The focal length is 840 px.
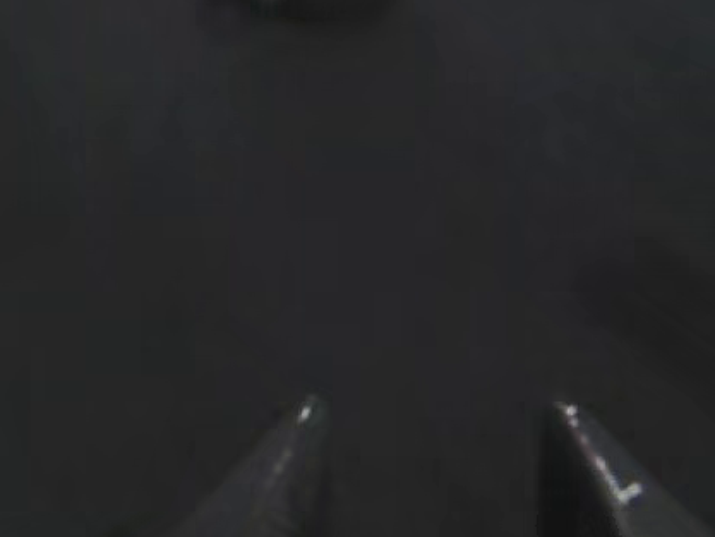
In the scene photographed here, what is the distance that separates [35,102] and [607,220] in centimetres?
25.9

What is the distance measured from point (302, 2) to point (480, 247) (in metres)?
0.153

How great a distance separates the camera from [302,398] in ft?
1.006

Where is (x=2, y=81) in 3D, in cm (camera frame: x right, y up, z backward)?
(-16.1, 8.6, -39.6)

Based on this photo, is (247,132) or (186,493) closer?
(186,493)

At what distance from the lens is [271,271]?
0.338 meters

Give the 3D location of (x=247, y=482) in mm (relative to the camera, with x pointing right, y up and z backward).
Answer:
(-13, -25, -100)

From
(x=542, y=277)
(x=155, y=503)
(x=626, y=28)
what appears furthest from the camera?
(x=626, y=28)

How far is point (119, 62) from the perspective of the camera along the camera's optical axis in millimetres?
406

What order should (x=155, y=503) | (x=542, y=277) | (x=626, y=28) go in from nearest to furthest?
(x=155, y=503) < (x=542, y=277) < (x=626, y=28)

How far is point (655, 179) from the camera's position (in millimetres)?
369

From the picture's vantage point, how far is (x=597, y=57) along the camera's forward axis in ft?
1.360

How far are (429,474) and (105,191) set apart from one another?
0.180m

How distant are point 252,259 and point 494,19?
0.627 feet

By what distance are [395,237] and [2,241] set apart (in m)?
0.155

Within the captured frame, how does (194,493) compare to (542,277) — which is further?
(542,277)

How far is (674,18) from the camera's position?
1.420ft

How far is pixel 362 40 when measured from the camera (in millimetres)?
419

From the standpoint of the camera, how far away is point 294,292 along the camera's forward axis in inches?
13.09

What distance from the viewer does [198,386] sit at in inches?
12.18

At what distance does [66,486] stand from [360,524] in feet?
0.319

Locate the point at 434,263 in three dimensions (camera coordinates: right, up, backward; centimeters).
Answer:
(3.1, 0.2, -34.1)
